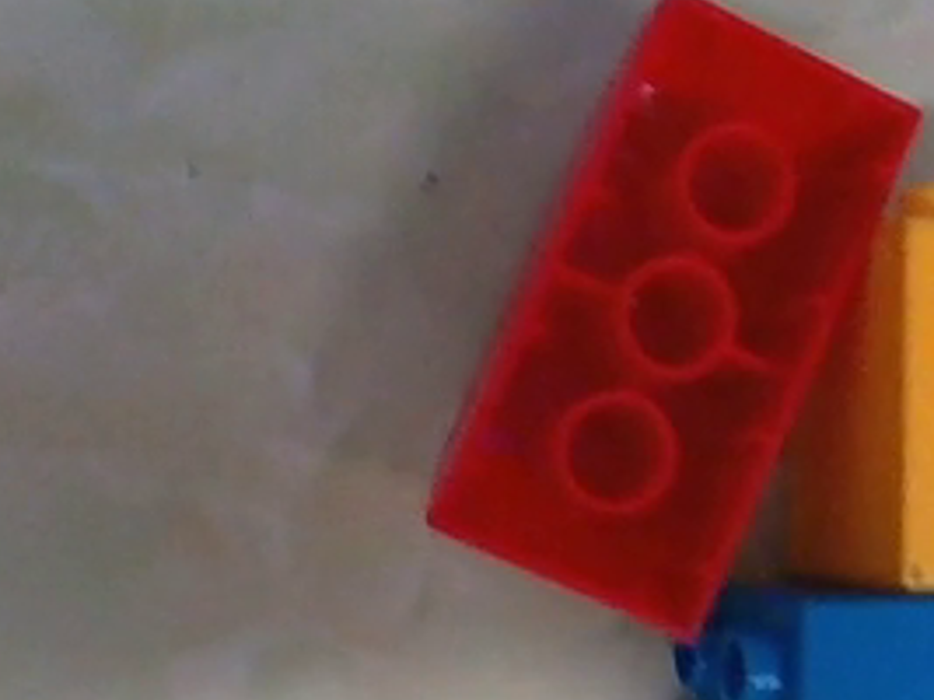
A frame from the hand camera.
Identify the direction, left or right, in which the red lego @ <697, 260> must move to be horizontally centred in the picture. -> left
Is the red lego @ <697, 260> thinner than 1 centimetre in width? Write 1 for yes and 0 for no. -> 0
